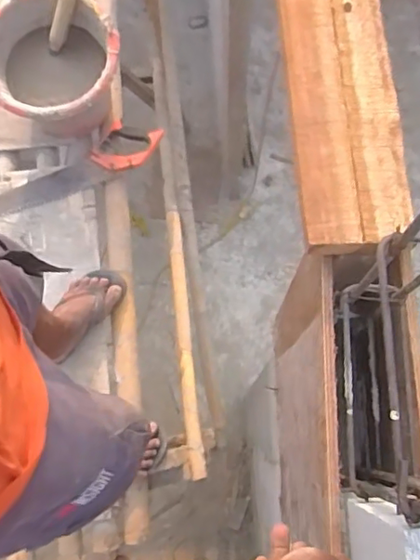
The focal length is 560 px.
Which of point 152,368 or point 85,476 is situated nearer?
point 85,476

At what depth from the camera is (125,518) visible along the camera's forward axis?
3.755ft

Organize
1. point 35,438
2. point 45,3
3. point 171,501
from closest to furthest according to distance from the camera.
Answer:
point 35,438, point 45,3, point 171,501

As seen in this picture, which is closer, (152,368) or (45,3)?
(45,3)

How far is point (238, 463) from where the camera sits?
256.4 cm

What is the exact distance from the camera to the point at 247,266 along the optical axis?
9.327 feet

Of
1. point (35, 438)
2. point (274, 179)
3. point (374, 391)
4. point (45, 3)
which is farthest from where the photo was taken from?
point (274, 179)

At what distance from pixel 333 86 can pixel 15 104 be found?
0.773 meters

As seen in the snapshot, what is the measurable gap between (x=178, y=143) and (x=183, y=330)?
66.1cm

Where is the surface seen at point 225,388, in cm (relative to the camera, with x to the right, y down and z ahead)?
(7.5, 53.0, 269.9)

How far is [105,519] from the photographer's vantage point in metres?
1.126

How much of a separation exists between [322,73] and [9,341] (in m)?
0.423

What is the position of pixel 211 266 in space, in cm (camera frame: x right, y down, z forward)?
(0.8, -6.2, 283.8)

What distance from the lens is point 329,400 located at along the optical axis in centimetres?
57.0

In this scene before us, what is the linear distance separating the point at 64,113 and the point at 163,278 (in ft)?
5.136

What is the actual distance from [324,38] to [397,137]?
0.139 metres

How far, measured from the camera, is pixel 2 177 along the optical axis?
1.336 metres

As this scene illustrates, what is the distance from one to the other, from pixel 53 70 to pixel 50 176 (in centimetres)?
22.7

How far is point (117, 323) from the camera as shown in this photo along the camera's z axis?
1.225 metres

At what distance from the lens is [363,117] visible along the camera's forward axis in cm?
60.6

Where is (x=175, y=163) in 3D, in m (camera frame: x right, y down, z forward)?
(-0.115, -0.382, 1.904)

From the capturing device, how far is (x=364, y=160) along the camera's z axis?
591 mm

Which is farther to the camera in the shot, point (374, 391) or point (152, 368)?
point (152, 368)
